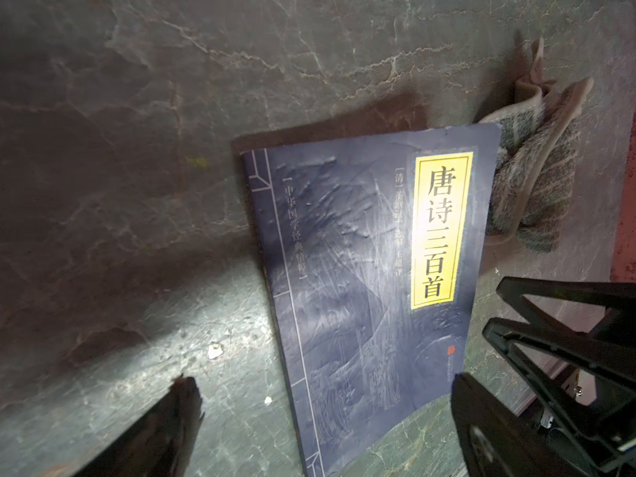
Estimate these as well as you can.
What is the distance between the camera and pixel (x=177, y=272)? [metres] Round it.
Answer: 0.12 m.
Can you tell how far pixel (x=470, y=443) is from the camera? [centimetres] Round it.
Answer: 8 cm.
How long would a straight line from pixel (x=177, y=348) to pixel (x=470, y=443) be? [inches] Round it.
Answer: 5 in.
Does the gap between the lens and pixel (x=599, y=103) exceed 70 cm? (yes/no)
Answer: No.
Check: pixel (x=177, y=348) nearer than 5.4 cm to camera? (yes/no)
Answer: No.
